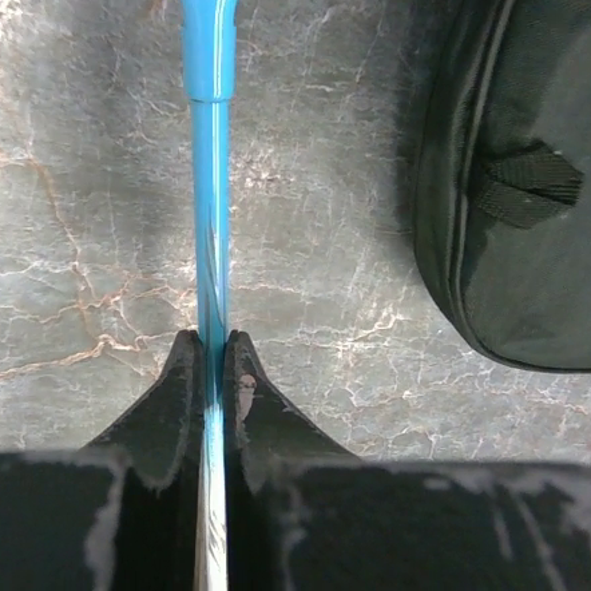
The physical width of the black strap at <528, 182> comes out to 3 cm.
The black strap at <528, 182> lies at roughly 14 cm from the camera.
